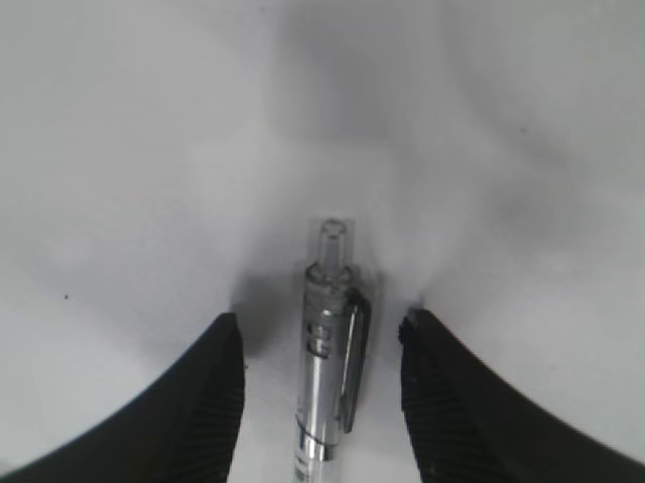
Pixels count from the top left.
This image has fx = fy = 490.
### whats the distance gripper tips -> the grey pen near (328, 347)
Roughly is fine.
1 cm

